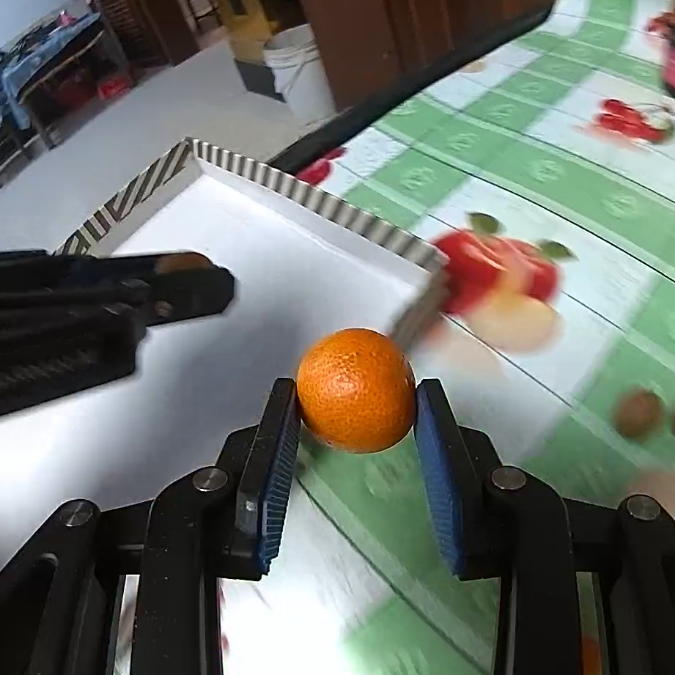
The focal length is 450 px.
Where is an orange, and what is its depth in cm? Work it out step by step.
Location: (355, 381)
Endpoints: (353, 328), (357, 452)
Span in pixels = √((357 - 353)² + (452 - 328)²) = 124 px
Physical span ≈ 3.3 cm
Depth = focal length · physical span / span in pixels = 450 · 3.3 / 124 = 12.0 cm
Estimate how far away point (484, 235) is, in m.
0.252
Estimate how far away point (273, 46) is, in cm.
178.3
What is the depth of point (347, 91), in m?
1.671
